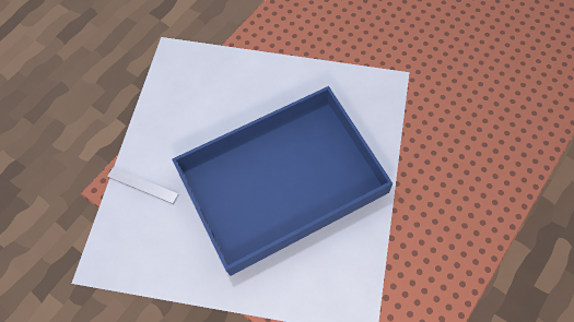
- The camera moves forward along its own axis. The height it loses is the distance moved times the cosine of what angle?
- Roughly 26°
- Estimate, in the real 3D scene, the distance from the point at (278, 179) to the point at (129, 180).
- Roughly 0.200 meters
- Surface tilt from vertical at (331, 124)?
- Roughly 90°
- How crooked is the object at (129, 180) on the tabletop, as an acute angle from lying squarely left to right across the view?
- Roughly 24°
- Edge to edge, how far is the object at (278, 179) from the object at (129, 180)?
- Roughly 0.014 meters
